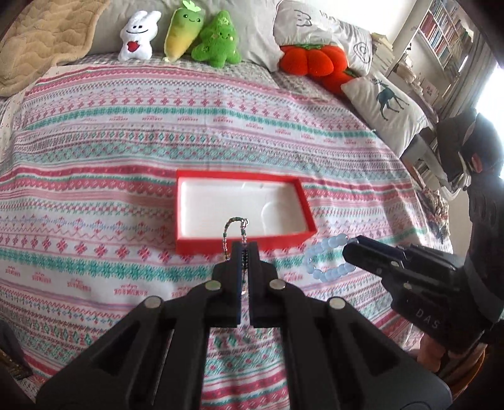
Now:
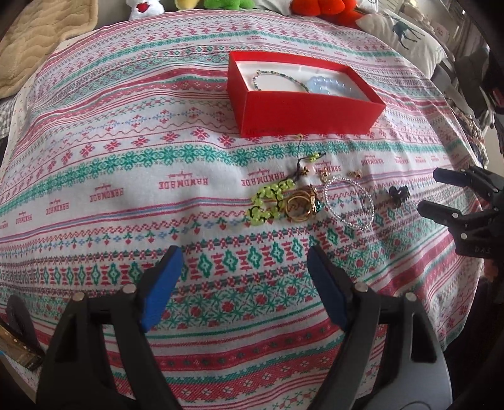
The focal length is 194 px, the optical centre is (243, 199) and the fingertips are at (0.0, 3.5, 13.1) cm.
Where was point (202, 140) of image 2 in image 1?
[145, 261]
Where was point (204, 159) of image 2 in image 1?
[145, 278]
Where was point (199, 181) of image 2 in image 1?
[141, 292]
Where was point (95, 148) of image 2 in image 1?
[68, 246]
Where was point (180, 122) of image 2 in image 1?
[130, 237]
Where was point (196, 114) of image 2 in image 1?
[143, 231]
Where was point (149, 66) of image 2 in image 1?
[113, 152]
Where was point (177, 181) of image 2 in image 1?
[126, 290]
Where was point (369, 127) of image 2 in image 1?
[301, 242]
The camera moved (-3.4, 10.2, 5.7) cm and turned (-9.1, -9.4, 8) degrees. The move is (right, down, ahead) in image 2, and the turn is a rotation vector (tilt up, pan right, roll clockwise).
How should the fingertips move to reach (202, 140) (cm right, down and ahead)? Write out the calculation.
In image 1: (145, 261)
Lens distortion: too large to triangulate
Depth ~ 16.1 cm
Right of the camera ~ -3.6 cm
Down from the camera ~ -5.1 cm
Offset = (right, down, depth) - fingertips = (-3.6, -5.1, 16.1) - (0.0, 3.5, 13.1) = (-3.6, -8.6, 3.0) cm
Would closing now pinch that exact spot? no
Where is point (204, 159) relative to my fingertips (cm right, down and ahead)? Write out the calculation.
In image 1: (145, 278)
Lens distortion: too large to triangulate
Depth ~ 15.4 cm
Right of the camera = (x - centre x) * depth / focal length = (204 - 243) * 15.4 / 194 = -3.1 cm
Down from the camera = (y - centre y) * depth / focal length = (159 - 199) * 15.4 / 194 = -3.2 cm
Offset = (right, down, depth) - fingertips = (-3.1, -3.2, 15.4) - (0.0, 3.5, 13.1) = (-3.1, -6.7, 2.3) cm
Would closing now pinch that exact spot? no
